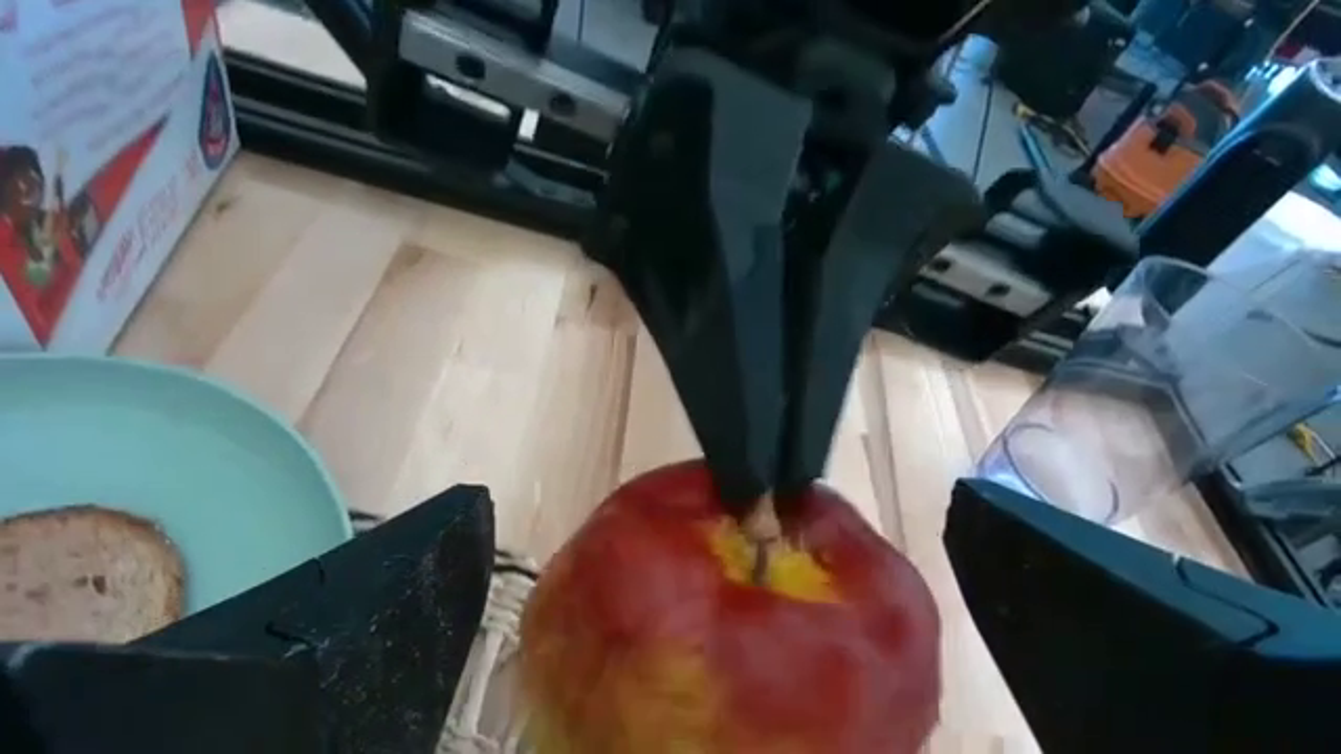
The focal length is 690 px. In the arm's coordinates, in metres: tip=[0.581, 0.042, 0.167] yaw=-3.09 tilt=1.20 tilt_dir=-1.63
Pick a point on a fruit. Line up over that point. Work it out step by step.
Fruit: pixel (732, 608)
Spot straight below the gripper: (715, 525)
Offset right in the picture: about 0.001 m
Offset up in the picture: about -0.016 m
Picture right, in the arm's axes = (cos(yaw), sin(yaw)) = (cos(-3.09), sin(-3.09)) = (-0.999, -0.052)
Picture up, in the arm's axes = (-sin(yaw), cos(yaw)) = (0.052, -0.999)
Move = offset right * picture right + offset up * picture up = 0.001 * (-0.999, -0.052) + (-0.016) * (0.052, -0.999) = (-0.002, 0.016) m
New position = tip + move = (0.581, 0.042) + (-0.002, 0.016) = (0.579, 0.058) m
Length of the move = sqrt((-0.002)^2 + 0.016^2) = 0.016 m
Lined up already (within 0.02 m)? 0.016 < 0.02, so yes
